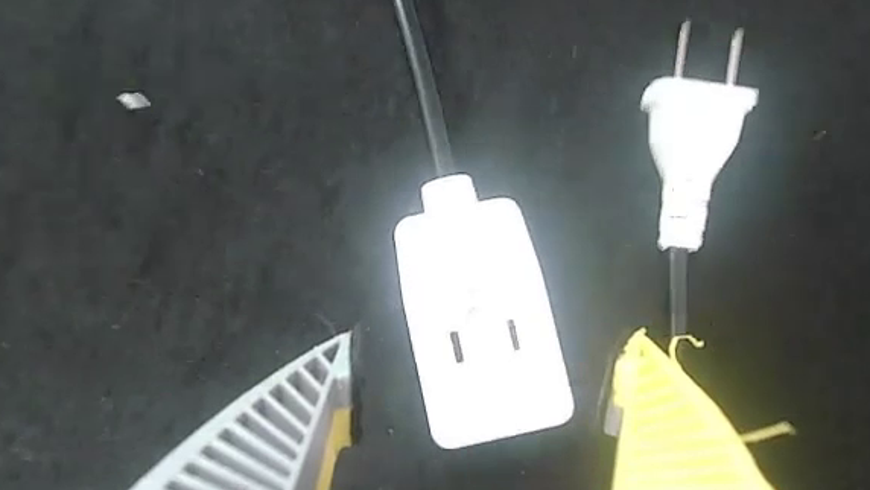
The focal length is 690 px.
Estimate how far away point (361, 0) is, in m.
0.178
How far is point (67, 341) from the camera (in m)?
0.162
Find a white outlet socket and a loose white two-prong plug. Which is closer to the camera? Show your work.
White outlet socket: at (481, 332), depth ≈ 13.8 cm
Loose white two-prong plug: at (697, 145), depth ≈ 16.2 cm
Compare the depths: 13.8 < 16.2
Closer to the camera: white outlet socket
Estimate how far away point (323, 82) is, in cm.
17.3
